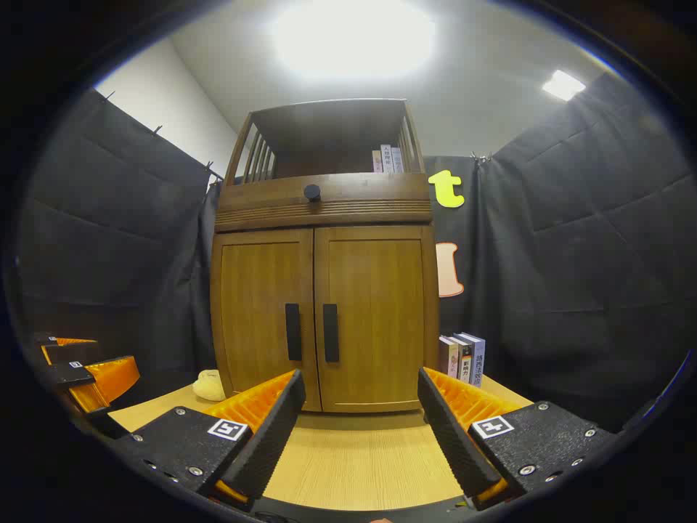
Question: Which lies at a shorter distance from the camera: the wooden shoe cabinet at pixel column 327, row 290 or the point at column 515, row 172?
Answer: The wooden shoe cabinet at pixel column 327, row 290

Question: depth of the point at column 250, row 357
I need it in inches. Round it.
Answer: 19 in

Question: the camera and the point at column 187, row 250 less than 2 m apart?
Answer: Yes

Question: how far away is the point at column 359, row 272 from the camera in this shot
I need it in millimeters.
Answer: 507 mm

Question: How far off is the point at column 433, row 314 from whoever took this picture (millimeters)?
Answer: 478 mm

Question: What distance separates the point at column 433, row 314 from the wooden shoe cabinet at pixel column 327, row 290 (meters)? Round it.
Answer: 0.24 m

